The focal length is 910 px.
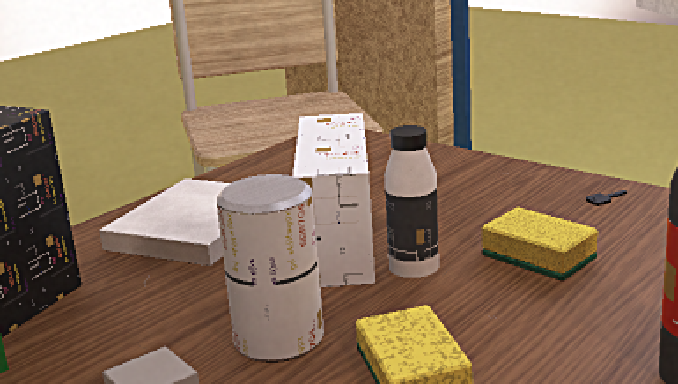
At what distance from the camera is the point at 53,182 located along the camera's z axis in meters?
0.76

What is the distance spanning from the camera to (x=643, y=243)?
31.32 inches

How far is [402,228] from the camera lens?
2.477 feet

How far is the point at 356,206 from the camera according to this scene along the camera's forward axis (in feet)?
2.42

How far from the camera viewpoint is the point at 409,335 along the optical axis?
2.083ft

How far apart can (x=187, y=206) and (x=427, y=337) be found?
347 mm

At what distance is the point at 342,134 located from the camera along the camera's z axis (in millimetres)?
822

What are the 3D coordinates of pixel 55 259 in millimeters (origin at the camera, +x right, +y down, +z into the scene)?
(-229, 55, 771)

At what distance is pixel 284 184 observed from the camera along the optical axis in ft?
2.14

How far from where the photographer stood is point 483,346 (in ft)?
2.17

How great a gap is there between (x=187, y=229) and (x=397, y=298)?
218 mm

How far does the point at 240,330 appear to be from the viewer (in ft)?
2.17

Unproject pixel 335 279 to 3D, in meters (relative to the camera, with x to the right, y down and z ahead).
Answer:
(-0.002, 0.072, 0.763)

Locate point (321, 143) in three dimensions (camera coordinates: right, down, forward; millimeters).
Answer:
(-15, -42, 803)
